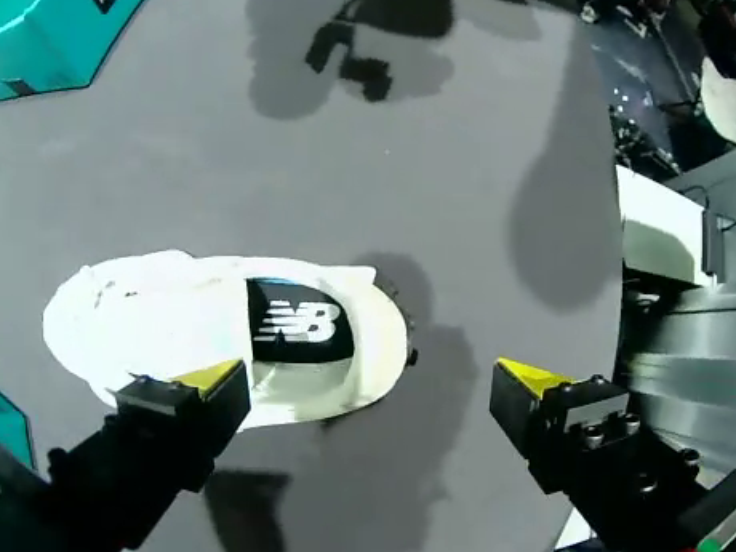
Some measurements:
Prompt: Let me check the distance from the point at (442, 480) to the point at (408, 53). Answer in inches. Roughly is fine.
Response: 16 inches

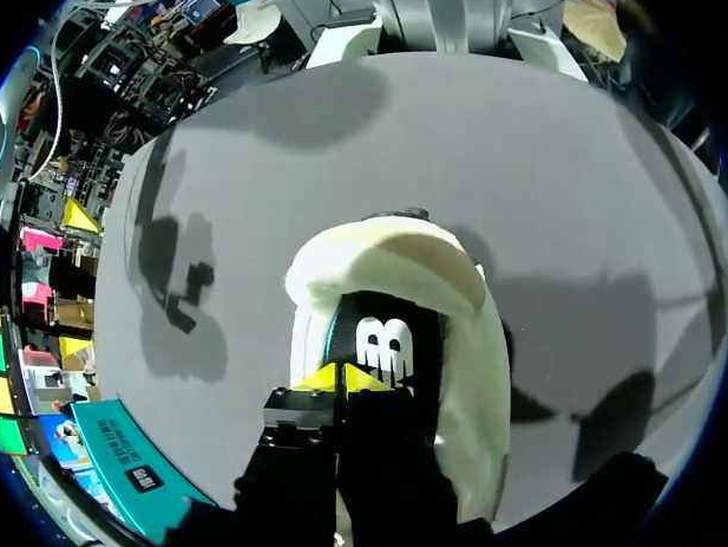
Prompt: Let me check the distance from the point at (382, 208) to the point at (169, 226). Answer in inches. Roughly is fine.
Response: 12 inches

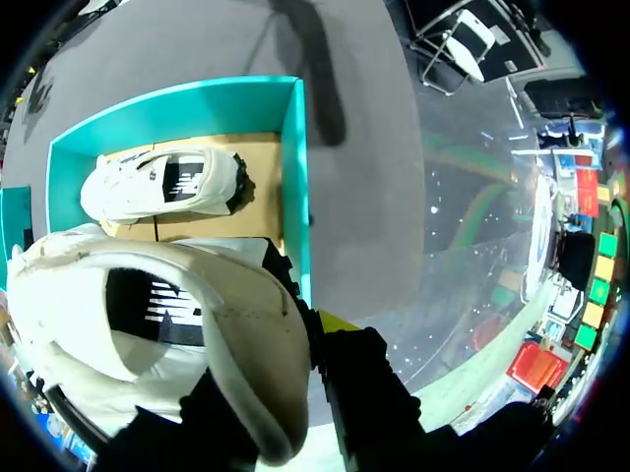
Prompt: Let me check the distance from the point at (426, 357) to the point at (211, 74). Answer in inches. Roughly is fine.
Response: 85 inches

